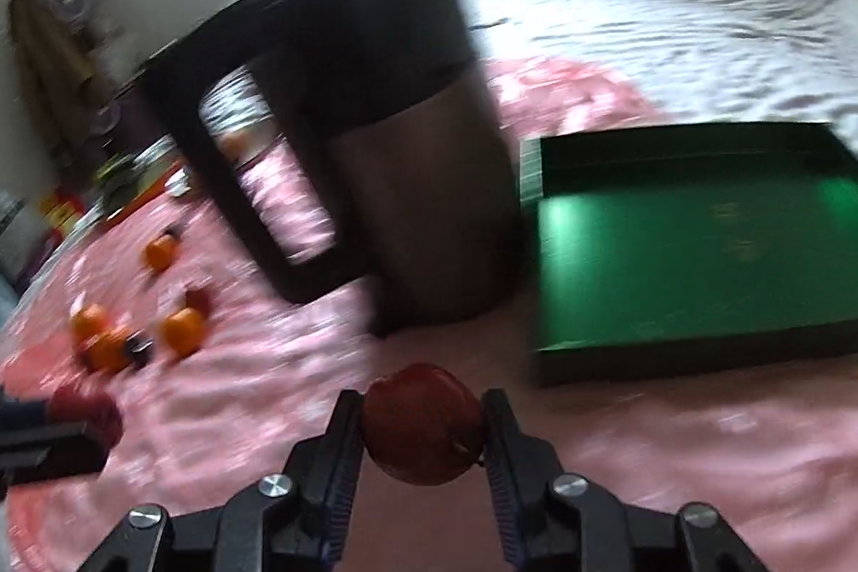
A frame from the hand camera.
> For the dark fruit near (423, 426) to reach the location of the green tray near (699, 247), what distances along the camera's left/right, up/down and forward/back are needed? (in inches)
Right: 7.3 inches, then up: 2.3 inches, then forward: 6.2 inches.
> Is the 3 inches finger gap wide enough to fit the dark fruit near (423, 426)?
Yes.
